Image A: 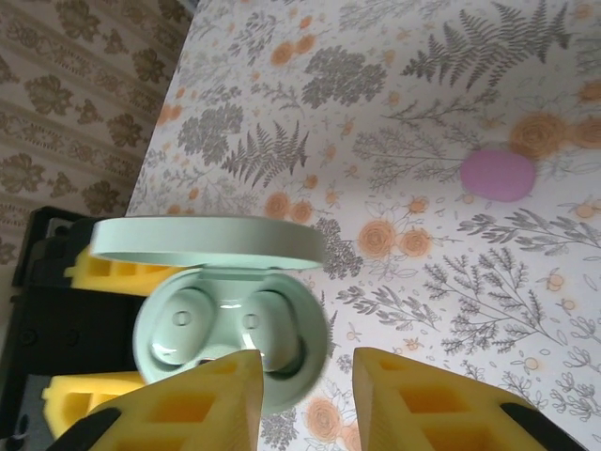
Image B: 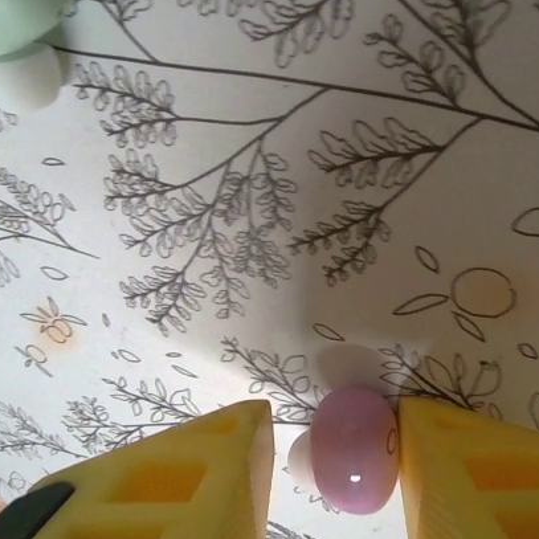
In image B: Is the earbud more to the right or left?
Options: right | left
right
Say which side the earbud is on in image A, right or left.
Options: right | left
left
